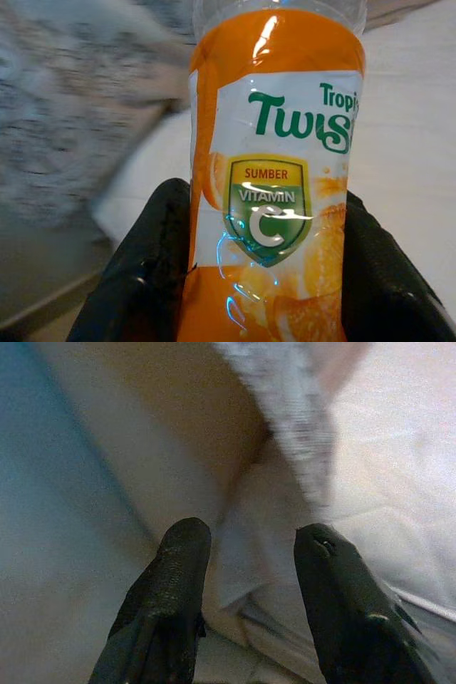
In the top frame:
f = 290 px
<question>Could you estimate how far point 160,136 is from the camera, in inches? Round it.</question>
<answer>around 15in</answer>
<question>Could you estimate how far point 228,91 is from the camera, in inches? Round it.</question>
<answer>around 3in</answer>
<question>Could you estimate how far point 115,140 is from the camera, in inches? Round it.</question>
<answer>around 13in</answer>
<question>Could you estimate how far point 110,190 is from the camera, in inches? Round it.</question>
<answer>around 13in</answer>
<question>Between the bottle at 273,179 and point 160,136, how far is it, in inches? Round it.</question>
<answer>around 13in</answer>
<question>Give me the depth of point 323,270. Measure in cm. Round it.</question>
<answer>around 6cm</answer>
